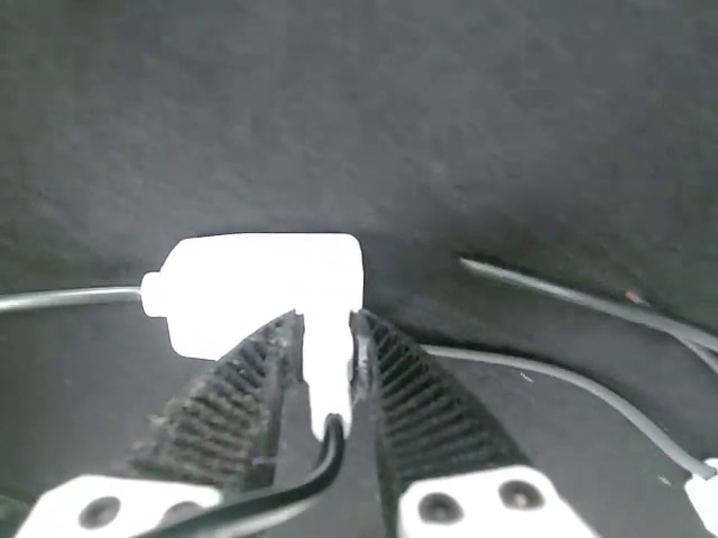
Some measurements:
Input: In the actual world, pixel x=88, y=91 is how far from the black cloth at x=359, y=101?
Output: approx. 6.3 cm
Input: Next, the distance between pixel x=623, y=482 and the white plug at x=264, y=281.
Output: approx. 15.1 cm
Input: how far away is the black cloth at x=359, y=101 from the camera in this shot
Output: approx. 11.6 cm
